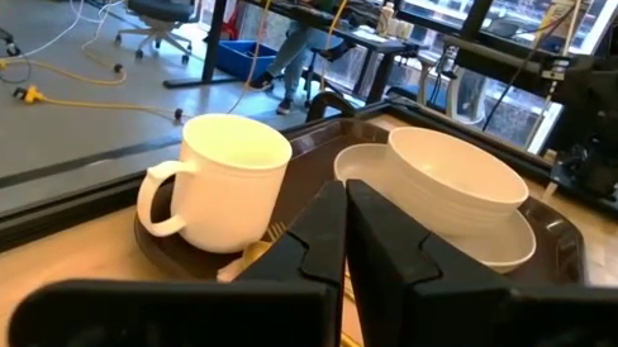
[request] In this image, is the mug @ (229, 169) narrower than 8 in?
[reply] Yep
